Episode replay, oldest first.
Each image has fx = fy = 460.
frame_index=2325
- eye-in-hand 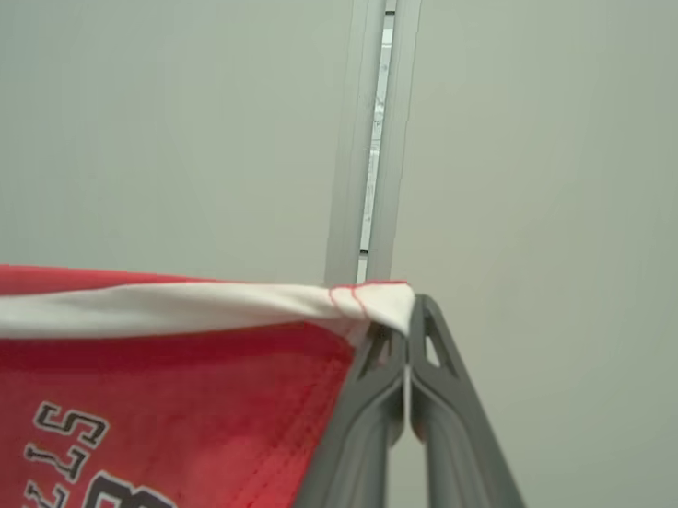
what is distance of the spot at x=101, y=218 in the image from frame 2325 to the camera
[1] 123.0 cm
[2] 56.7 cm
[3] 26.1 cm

2

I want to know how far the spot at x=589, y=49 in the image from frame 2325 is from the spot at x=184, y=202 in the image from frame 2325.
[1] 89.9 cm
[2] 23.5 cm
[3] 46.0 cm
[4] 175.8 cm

3

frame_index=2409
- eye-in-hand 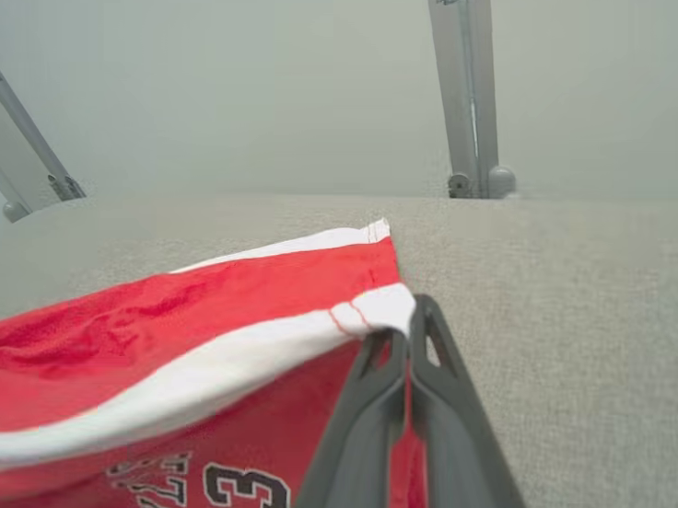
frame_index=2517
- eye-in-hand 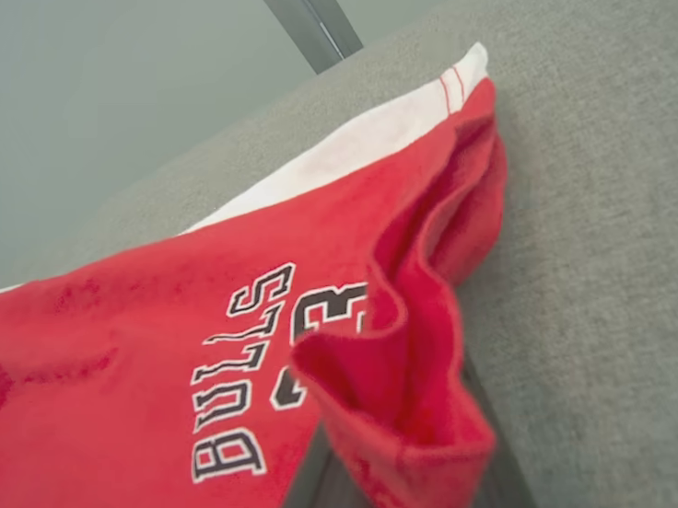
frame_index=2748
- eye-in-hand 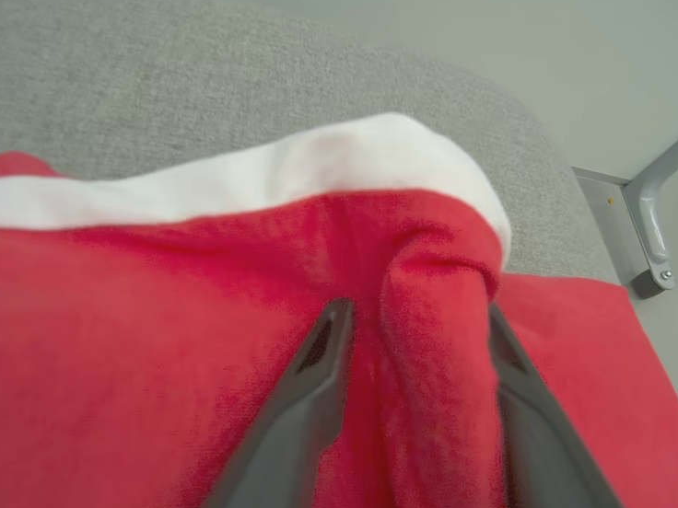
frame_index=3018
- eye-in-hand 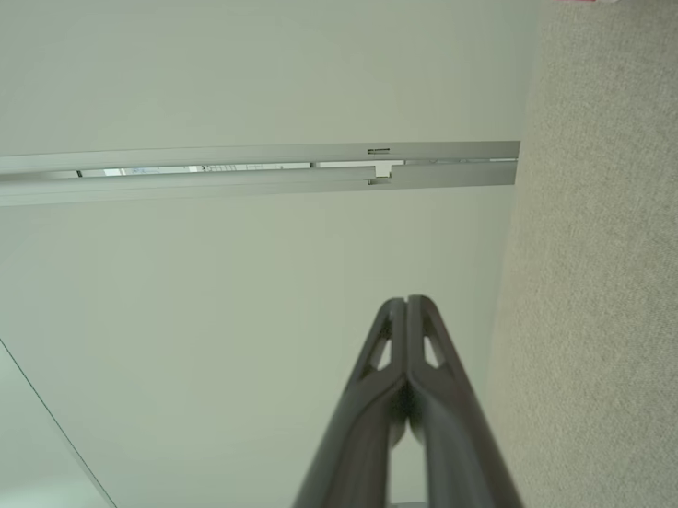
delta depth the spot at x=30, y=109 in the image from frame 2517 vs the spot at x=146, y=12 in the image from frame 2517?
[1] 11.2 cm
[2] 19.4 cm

1

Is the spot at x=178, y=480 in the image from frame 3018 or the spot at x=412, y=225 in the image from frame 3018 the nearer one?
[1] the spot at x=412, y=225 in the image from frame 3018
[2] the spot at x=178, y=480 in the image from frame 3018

1

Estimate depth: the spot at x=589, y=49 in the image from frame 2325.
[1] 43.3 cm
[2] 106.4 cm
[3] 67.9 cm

1

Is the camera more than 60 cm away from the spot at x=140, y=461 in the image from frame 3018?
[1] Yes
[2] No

1

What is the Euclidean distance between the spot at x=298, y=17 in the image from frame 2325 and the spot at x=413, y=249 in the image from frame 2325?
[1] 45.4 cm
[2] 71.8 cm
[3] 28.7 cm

3

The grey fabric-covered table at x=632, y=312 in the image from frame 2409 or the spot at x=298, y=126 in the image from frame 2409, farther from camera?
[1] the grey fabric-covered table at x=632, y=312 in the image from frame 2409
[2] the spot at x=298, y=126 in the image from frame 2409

2

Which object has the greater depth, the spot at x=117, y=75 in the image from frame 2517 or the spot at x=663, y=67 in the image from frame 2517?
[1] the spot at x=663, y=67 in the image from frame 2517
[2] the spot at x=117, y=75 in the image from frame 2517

2

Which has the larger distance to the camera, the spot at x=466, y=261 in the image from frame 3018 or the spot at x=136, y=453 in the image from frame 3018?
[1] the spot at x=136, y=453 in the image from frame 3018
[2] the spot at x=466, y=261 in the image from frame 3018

1

